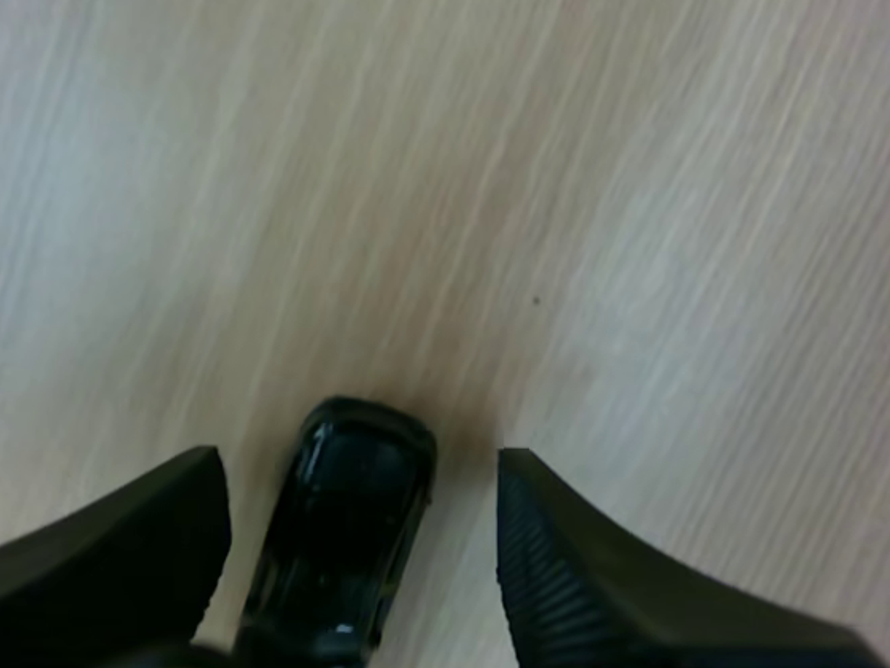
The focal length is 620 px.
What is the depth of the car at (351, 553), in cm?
12.0
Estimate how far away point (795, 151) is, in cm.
12.6
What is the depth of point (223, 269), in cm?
12.5
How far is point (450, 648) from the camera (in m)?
0.141
